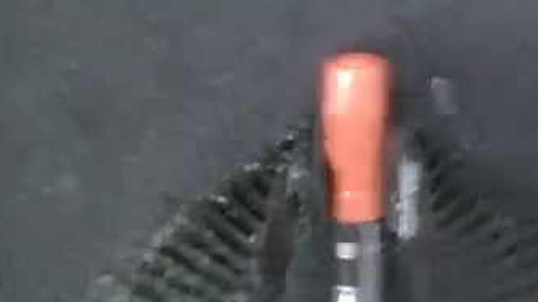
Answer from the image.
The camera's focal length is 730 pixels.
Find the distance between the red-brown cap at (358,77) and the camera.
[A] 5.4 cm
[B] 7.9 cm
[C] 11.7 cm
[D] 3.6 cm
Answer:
[C]
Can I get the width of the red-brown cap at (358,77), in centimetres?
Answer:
1.0 cm
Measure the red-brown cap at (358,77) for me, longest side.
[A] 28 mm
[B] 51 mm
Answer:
[A]
